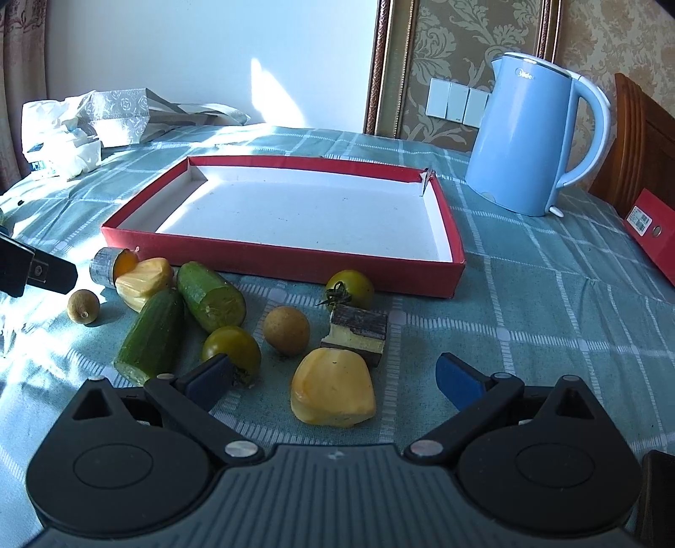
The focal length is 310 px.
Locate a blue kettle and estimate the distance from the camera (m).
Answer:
(536, 135), 0.336 m

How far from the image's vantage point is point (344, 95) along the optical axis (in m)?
0.678

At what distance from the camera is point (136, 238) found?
0.749ft

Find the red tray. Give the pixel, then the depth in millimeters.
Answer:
(279, 264), 231 millimeters

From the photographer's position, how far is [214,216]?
310 mm

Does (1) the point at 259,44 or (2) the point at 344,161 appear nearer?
(2) the point at 344,161

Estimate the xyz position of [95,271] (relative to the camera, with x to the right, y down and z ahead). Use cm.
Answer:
(-19.1, -0.8, 19.8)

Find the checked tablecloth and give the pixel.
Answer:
(527, 270)

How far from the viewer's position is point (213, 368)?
4.22 inches

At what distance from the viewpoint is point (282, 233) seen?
0.293 meters

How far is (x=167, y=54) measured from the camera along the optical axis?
2.095 ft

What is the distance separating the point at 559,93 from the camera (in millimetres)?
286

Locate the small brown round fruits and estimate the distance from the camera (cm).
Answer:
[287, 331], 18.6 cm

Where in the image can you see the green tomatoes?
(232, 348)

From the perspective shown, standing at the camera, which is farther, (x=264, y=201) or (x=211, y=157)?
(x=211, y=157)

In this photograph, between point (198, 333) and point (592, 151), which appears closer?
point (198, 333)

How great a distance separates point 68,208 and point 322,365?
43.3 centimetres

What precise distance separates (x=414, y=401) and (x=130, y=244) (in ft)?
0.841

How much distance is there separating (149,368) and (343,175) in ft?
1.004

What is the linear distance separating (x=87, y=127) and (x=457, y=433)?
79.6cm

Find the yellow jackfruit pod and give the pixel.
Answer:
(333, 390)

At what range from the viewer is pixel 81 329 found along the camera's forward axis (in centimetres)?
18.7

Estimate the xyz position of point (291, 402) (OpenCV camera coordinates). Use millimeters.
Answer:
(-23, 65, 159)
